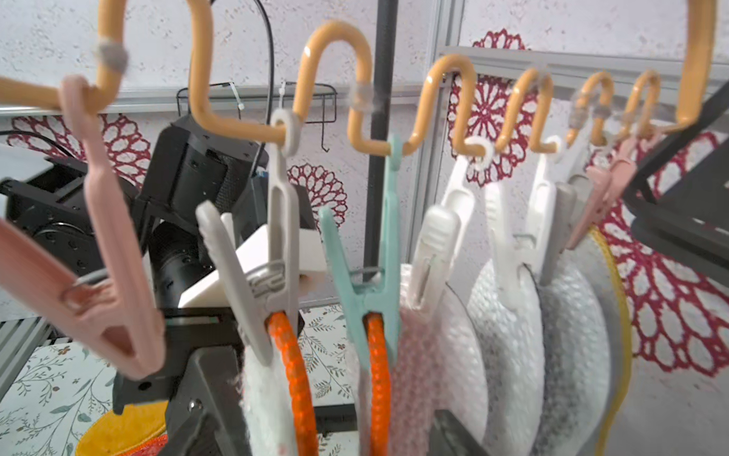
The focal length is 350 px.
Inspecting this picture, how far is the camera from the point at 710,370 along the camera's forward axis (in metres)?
0.339

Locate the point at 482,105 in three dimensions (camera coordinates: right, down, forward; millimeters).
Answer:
(177, -177, 574)

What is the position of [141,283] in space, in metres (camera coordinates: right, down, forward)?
(-0.056, 0.013, 0.082)

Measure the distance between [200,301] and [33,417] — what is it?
0.492m

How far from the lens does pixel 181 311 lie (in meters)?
0.182

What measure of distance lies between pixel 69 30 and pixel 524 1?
2.026 ft

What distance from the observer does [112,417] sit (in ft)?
1.449

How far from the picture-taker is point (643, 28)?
354 mm

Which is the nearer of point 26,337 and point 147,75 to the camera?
point 147,75

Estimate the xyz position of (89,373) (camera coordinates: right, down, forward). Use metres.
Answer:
(-0.436, 0.214, 0.506)

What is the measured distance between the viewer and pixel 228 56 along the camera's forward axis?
53.3 cm

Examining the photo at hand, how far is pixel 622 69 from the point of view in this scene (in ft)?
1.114

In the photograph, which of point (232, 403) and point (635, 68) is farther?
point (635, 68)

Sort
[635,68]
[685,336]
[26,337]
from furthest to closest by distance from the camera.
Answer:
[26,337] → [685,336] → [635,68]

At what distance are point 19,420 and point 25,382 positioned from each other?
0.072 metres

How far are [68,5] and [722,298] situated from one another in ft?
2.572

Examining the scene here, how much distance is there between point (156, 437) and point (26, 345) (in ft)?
1.078

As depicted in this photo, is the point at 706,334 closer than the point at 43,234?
No

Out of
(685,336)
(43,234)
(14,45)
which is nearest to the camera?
(43,234)

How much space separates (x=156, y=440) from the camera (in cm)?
42.5

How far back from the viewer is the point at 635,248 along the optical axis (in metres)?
0.386

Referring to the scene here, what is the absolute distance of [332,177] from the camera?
67.8 centimetres

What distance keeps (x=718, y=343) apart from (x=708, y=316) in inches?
0.79
